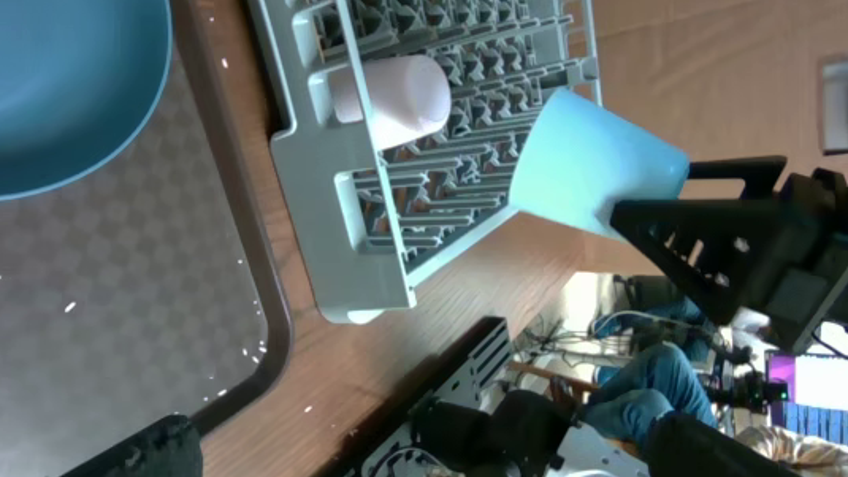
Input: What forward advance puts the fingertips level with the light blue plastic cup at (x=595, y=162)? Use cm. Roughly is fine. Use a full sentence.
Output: Looking down the gripper's axis, the fingertips are behind the light blue plastic cup at (x=595, y=162) by 20 centimeters.
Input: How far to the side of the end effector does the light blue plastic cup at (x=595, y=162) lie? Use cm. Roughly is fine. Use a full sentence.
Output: The side-to-side move that centers the gripper on the light blue plastic cup at (x=595, y=162) is 9 centimeters right.
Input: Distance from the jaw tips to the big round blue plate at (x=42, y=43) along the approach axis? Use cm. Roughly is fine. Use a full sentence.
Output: Only counting the approach direction, the big round blue plate at (x=42, y=43) is forward of the fingertip plane by 23 centimeters.
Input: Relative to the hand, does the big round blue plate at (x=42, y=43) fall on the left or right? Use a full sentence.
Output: To reach the big round blue plate at (x=42, y=43), the hand has to go left.
